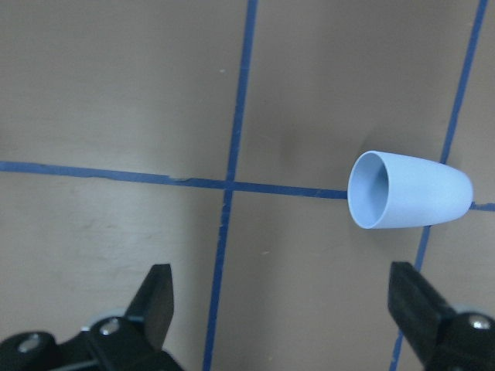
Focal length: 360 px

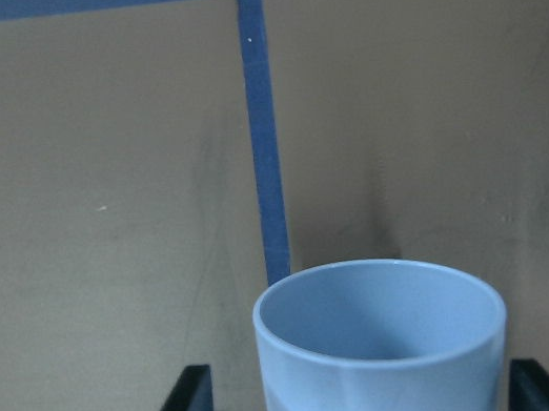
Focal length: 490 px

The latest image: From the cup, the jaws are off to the left as seen in the photo.
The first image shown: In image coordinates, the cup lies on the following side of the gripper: right.
